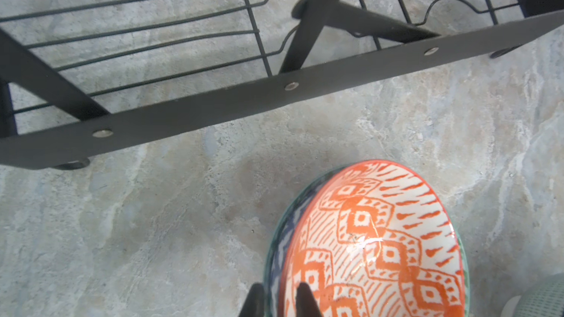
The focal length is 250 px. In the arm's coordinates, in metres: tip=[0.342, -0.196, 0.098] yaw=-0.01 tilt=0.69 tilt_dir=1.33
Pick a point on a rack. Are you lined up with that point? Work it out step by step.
Rack: pixel (16, 74)
Spot straight below the gripper: (278, 288)
Error right in the image ≈ -0.079 m
Error up in the image ≈ 0.064 m
Image right, in the arm's axes = (cos(yaw), sin(yaw)) = (cos(-0.01), sin(-0.01)) = (1.000, -0.010)
Image up, in the arm's axes = (-sin(yaw), cos(yaw)) = (0.010, 1.000)
Move = error right × image right + error up × image up = -0.079 × (1.000, -0.010) + 0.064 × (0.010, 1.000) = (-0.078, 0.065) m
Goal = tip + move = (0.342, -0.196) + (-0.078, 0.065) = (0.264, -0.131) m
Distance to move = √((-0.078)² + 0.065²) = 0.102 m
Lined up (within 0.02 m)? 0.102 ≥ 0.02, so no
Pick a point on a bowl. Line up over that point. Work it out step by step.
Bowl: pixel (372, 248)
Spot straight below the gripper: (278, 288)
Error right in the image ≈ 0.070 m
Error up in the image ≈ 0.005 m
Image right, in the arm's axes = (cos(yaw), sin(yaw)) = (cos(-0.01), sin(-0.01)) = (1.000, -0.010)
Image up, in the arm's axes = (-sin(yaw), cos(yaw)) = (0.010, 1.000)
Move = error right × image right + error up × image up = 0.070 × (1.000, -0.010) + 0.005 × (0.010, 1.000) = (0.070, 0.004) m
Goal = tip + move = (0.342, -0.196) + (0.070, 0.004) = (0.412, -0.192) m
Distance to move = √(0.070² + 0.004²) = 0.070 m
Lined up before the move (within 0.02 m)? 0.070 ≥ 0.02, so no
